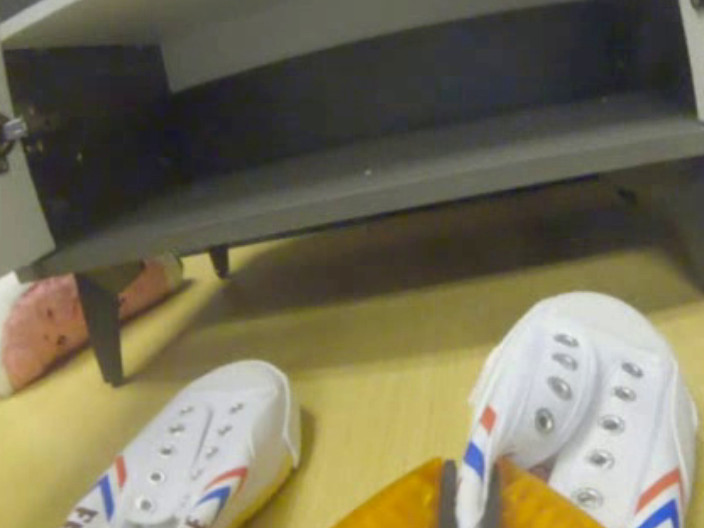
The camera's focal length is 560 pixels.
Which is further off, the watermelon-slice plush toy at [31, 327] or the grey two-door shoe cabinet at [395, 175]? watermelon-slice plush toy
which is nearer, pixel [16, 175] or pixel [359, 251] pixel [16, 175]
What's the 3D distance the watermelon-slice plush toy at [31, 327] to the grey two-door shoe cabinet at [395, 175], in mm? Just the number. 380
Depth reading at pixel [401, 27], in mm? Just the number. 508
So how far away from us is pixel [75, 212] in this picture, in mm? Just the number. 415
Depth estimate for pixel [78, 369], please. (in mm) Just the number. 476
